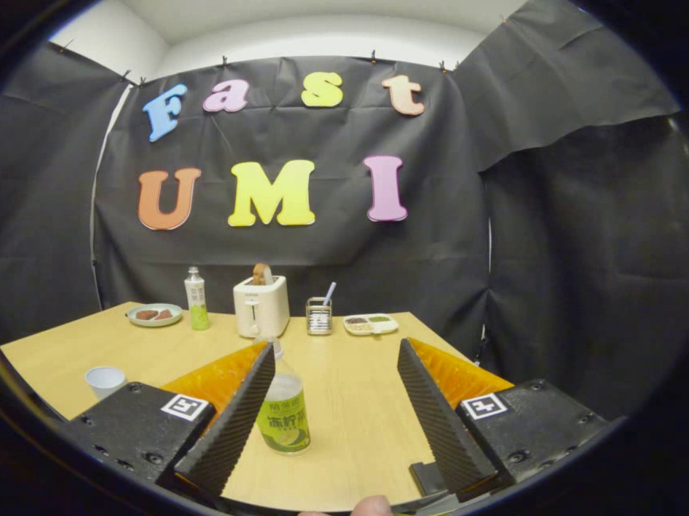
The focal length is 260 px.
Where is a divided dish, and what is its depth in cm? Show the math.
Position in the image: (370, 324)
Opposite edges: (344, 326), (397, 323)
Size in the image = √((397 − 344)² + (326 − 323)²) = 53 px
Physical size ≈ 15.6 cm
Depth = focal length × physical size ÷ size in the image = 260 × 15.6 ÷ 53 = 76.5 cm
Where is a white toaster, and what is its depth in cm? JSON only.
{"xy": [260, 305], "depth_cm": 62.4}
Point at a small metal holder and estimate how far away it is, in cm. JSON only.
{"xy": [319, 316], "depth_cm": 71.6}
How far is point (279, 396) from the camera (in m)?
0.193
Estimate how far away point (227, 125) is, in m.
0.932
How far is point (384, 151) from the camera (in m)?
0.969
